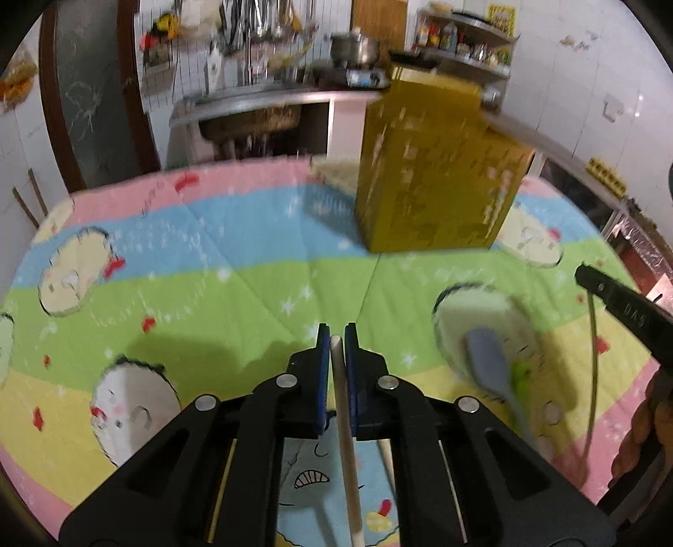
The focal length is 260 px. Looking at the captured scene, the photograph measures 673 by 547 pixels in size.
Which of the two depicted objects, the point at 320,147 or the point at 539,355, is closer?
the point at 539,355

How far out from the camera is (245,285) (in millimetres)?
206

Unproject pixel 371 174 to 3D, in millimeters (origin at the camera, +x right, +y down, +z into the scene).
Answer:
(30, -81, 215)

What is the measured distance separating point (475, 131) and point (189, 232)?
33.0cm

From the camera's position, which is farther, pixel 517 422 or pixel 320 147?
pixel 320 147

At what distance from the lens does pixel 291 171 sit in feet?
1.05

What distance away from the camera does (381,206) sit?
20.7 centimetres

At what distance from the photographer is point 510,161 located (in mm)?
182

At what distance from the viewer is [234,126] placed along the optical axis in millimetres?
833

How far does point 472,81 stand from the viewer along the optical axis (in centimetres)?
143.7

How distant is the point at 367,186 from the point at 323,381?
19.4cm

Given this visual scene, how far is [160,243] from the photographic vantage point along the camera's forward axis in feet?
0.75

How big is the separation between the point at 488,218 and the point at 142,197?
1.442ft

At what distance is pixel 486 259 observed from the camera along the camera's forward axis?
0.25 meters

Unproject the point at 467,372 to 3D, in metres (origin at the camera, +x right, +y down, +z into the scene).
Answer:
(0.095, 0.076, 0.162)

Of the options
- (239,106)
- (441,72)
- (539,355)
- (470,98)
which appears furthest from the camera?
(441,72)

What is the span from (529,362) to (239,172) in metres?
0.40

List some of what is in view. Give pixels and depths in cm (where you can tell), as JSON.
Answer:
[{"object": "pale wooden stick", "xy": [343, 404]}, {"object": "colourful cloth", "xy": [236, 290], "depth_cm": 20.2}, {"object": "yellow holder box", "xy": [438, 168], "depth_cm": 18.4}, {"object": "blue-grey spoon", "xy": [490, 362], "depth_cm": 16.2}]
